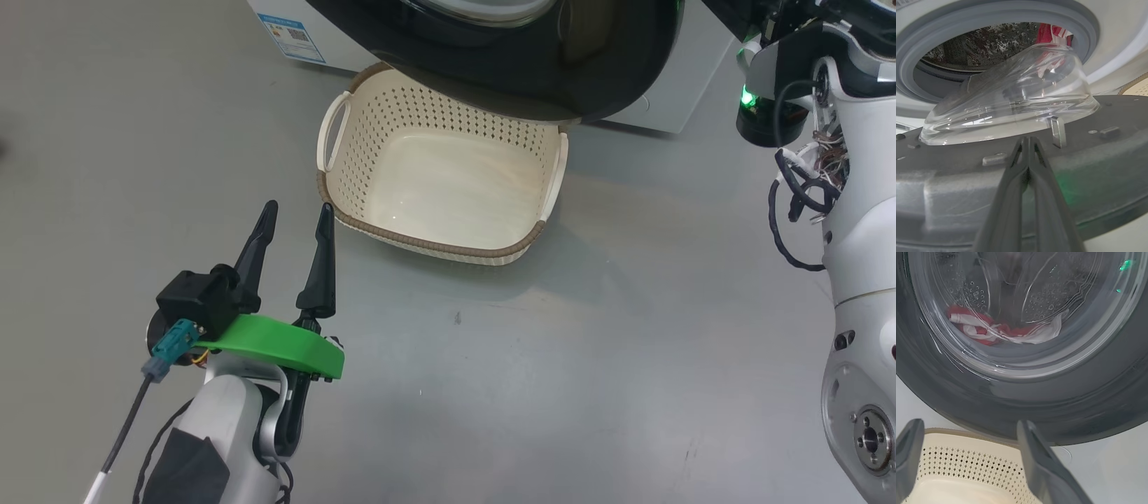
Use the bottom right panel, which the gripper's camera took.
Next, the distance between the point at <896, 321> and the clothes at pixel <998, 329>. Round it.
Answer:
approximately 20 cm
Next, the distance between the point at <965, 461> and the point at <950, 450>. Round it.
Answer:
approximately 5 cm
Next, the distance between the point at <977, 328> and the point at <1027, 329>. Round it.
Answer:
approximately 10 cm
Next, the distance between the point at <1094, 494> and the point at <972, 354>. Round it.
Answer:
approximately 51 cm
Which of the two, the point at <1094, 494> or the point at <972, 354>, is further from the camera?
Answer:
the point at <1094, 494>
